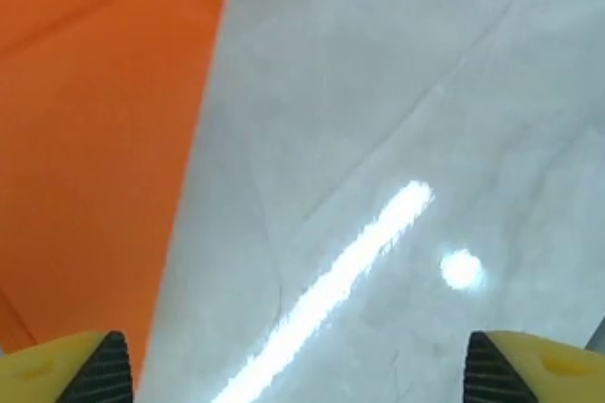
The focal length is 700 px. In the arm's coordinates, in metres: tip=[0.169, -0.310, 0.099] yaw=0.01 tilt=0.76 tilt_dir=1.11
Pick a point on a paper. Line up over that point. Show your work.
Paper: pixel (36, 85)
Spot straight below the gripper: (158, 316)
Gap right in the picture: about -0.031 m
Gap up in the picture: about 0.051 m
Picture right, in the arm's axes = (cos(yaw), sin(yaw)) = (cos(0.01), sin(0.01)) = (1.000, 0.010)
Picture up, in the arm's axes = (-sin(yaw), cos(yaw)) = (-0.010, 1.000)
Move = gap right * picture right + gap up * picture up = -0.031 * (1.000, 0.010) + 0.051 * (-0.010, 1.000) = (-0.032, 0.051) m
Target = tip + move = (0.169, -0.310) + (-0.032, 0.051) = (0.137, -0.259) m
Distance to move = sqrt((-0.032)^2 + 0.051^2) = 0.060 m
Lined up to begin with (within 0.02 m)? 0.060 >= 0.02, so no
